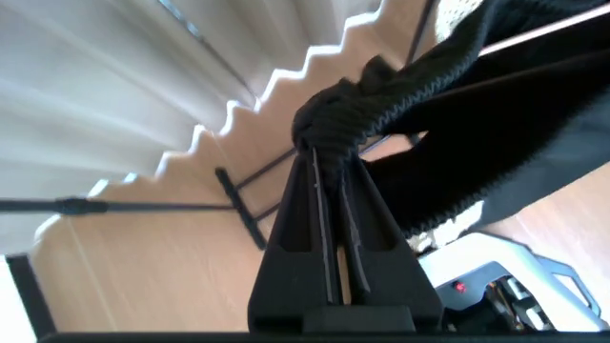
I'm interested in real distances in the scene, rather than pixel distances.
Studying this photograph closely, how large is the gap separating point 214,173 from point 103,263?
2.340 ft

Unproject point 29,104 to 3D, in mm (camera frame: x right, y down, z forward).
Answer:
(-694, -172, 788)

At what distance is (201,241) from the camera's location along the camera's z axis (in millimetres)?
1388

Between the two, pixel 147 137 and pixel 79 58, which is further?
pixel 147 137

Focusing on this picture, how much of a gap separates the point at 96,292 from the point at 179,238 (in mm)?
502

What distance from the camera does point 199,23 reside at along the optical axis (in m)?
0.900

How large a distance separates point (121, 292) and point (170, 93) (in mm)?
988

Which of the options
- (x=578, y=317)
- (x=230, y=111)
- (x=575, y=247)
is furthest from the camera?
(x=230, y=111)

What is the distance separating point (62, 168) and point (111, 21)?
0.626 meters

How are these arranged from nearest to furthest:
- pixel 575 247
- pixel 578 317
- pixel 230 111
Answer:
1. pixel 578 317
2. pixel 575 247
3. pixel 230 111

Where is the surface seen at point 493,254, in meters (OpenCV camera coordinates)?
(0.570, 0.247, 0.908)

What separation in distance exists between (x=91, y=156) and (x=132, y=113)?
0.775ft

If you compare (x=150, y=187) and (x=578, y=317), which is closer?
(x=578, y=317)

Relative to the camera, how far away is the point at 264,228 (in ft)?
4.298

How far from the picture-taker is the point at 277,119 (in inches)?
54.69

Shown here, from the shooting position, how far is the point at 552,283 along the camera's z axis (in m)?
0.870

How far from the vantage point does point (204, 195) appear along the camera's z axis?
4.604 ft

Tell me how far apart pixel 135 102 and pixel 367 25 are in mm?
1007

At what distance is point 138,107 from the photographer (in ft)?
3.377

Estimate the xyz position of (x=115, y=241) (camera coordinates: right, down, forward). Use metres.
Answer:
(-0.890, 0.337, 1.484)

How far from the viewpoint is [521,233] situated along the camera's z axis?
112.7 centimetres

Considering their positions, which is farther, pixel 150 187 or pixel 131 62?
pixel 150 187

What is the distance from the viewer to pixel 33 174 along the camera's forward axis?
1123 mm
